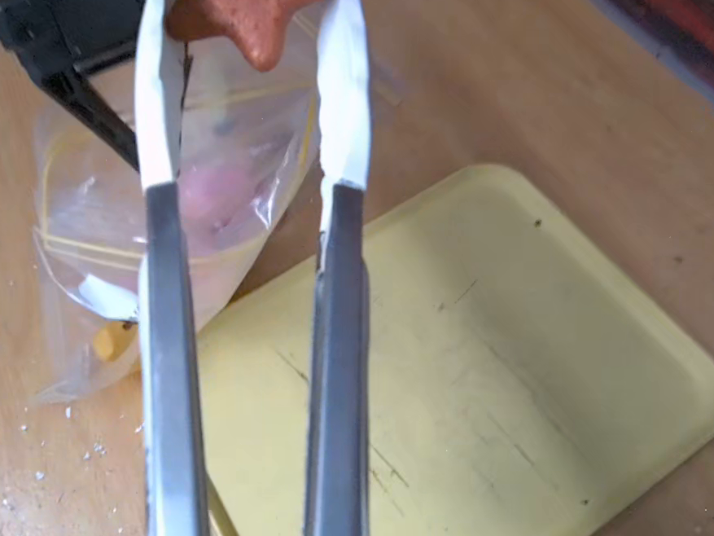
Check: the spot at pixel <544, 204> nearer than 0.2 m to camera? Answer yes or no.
No
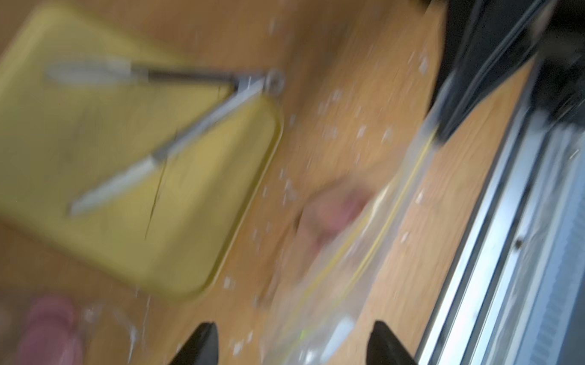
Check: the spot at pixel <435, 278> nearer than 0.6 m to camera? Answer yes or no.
Yes
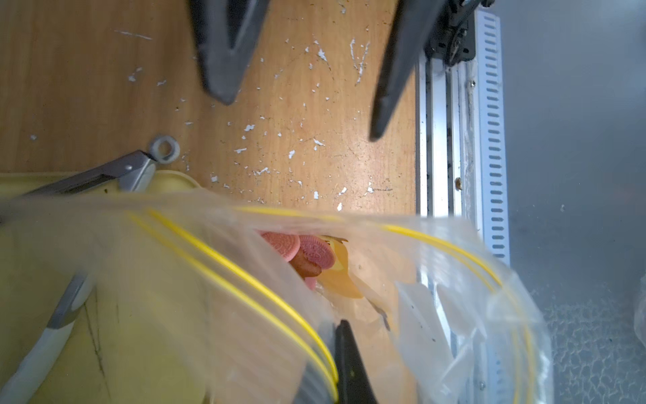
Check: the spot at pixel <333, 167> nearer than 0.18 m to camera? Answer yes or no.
No
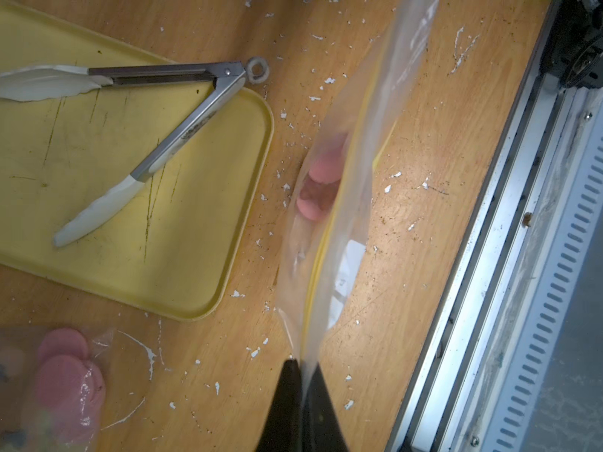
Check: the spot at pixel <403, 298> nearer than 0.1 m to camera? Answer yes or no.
No
